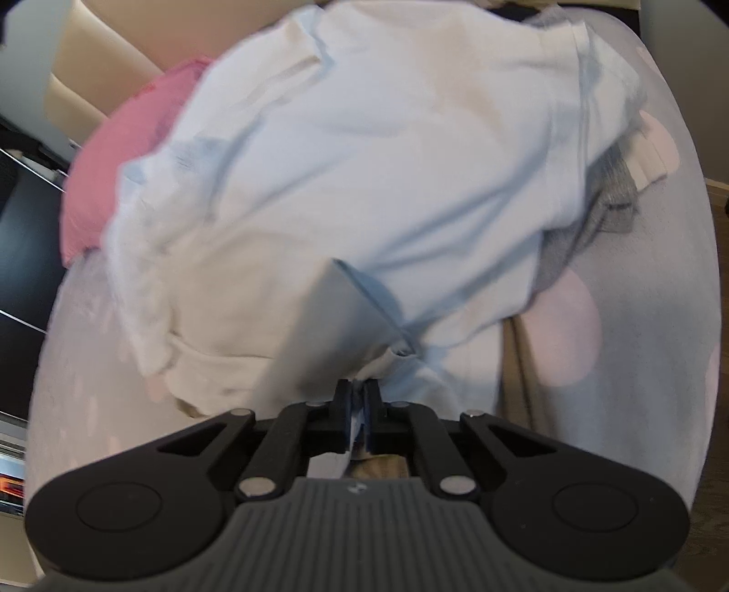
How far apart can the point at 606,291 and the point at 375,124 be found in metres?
0.165

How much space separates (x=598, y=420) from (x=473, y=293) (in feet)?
0.331

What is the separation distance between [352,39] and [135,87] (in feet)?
2.990

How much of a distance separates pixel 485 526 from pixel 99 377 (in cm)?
67.0

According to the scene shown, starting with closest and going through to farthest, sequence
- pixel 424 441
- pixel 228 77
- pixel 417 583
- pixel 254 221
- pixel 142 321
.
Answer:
pixel 417 583 < pixel 424 441 < pixel 254 221 < pixel 228 77 < pixel 142 321

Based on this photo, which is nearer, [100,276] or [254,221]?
[254,221]

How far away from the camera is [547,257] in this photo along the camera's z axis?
0.556ft

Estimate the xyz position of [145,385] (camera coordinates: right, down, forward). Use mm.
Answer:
(-281, 102, 374)

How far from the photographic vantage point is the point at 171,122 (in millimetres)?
532

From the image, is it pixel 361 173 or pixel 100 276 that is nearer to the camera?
pixel 361 173

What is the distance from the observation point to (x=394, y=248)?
0.519ft

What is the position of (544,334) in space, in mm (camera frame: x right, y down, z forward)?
(105, 16, 174)

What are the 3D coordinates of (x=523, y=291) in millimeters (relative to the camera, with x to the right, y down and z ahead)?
(88, -9, 171)

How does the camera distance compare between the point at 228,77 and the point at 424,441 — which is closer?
the point at 424,441

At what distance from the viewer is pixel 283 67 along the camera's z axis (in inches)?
7.91

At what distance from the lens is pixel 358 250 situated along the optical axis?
0.161 meters

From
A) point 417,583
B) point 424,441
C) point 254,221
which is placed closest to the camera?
point 417,583

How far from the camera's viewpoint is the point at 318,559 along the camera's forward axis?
41 mm

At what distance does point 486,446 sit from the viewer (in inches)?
2.80

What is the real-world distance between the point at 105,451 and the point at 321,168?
0.534 meters

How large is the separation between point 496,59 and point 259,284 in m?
0.178

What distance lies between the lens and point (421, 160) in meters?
0.154

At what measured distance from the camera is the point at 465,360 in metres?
0.183
